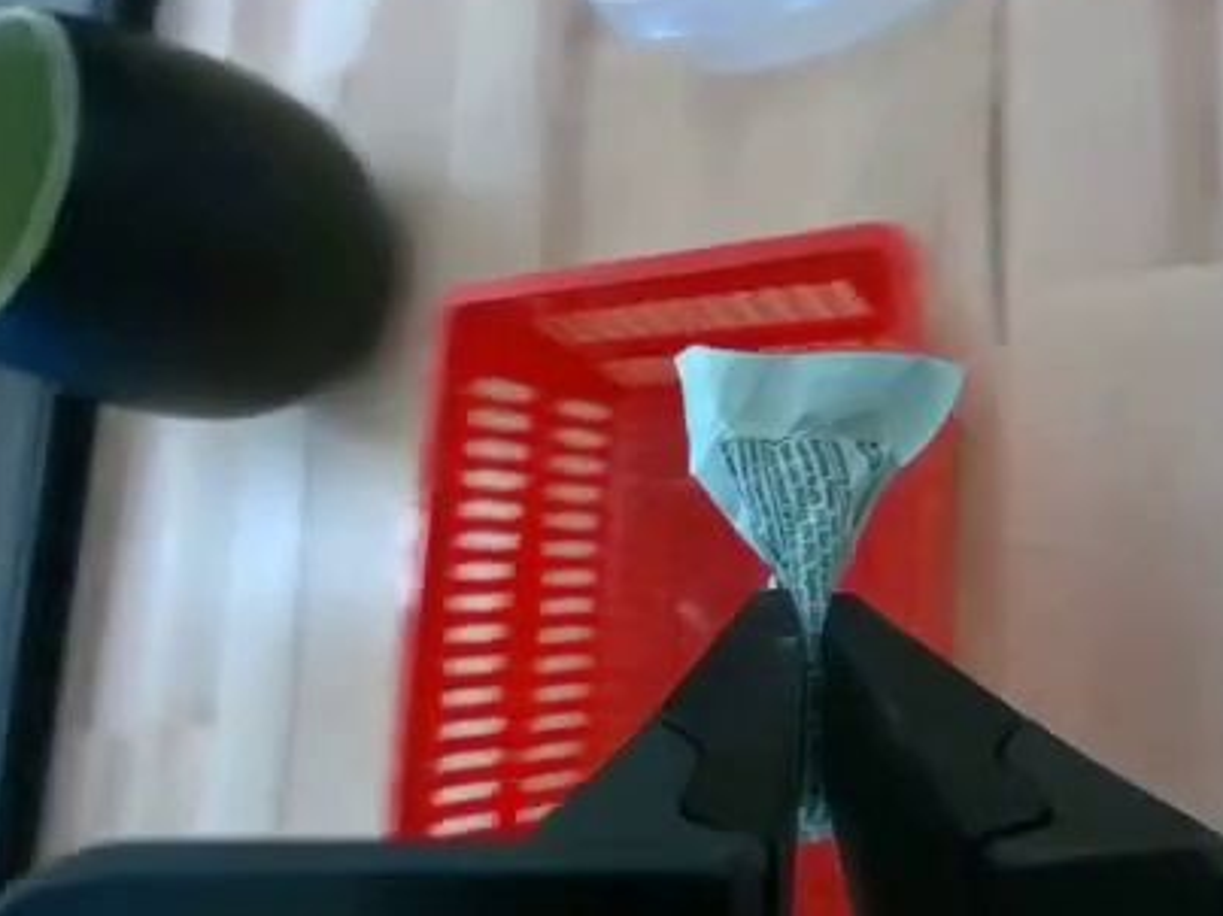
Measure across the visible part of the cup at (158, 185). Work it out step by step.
True size ≈ 9.2 cm
Opposite edges: (98, 395), (197, 54)
Apparent size = √((197 - 98)² + (395 - 54)²) = 355 px
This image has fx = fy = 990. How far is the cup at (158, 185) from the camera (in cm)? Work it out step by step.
Depth = focal length × true size / apparent size = 990 × 9.2 / 355 = 25.7 cm
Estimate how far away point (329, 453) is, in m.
0.318
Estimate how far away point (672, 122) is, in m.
0.267
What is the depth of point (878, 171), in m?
0.233
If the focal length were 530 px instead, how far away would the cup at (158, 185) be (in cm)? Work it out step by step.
Depth = focal length × true size / apparent size = 530 × 9.2 / 355 = 13.7 cm
